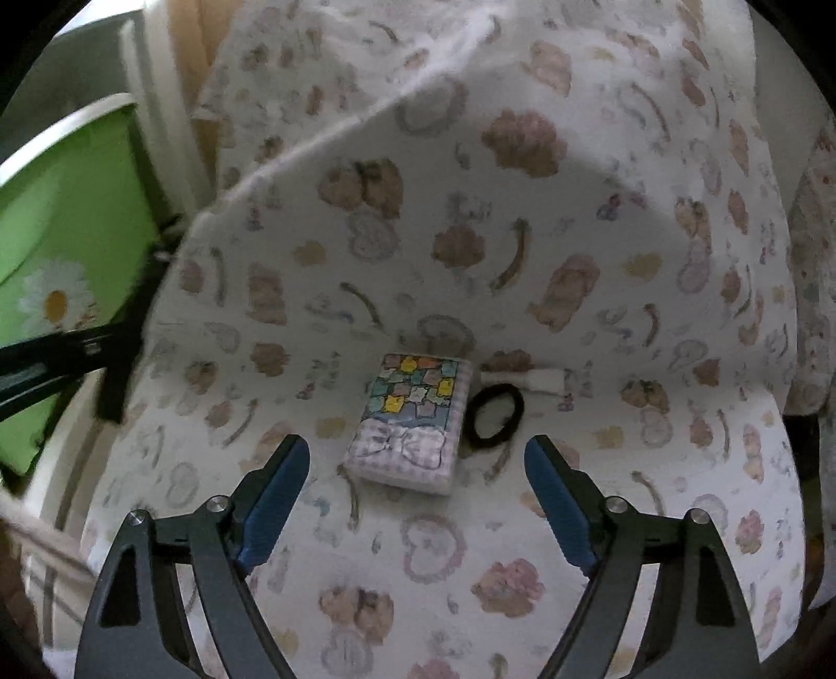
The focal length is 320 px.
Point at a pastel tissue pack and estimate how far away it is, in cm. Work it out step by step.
Location: (413, 421)
Opposite edges: (364, 411), (461, 429)
Span in pixels = sqrt((461 - 364)^2 + (429 - 411)^2) = 99 px
Real span ≈ 4.9 cm
Depth = focal length * real span / span in pixels = 320 * 4.9 / 99 = 15.8 cm
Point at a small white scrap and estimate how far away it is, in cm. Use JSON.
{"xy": [528, 377], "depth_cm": 18.6}
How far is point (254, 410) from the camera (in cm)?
19.9
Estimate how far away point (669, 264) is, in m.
0.119
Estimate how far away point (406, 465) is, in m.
0.137
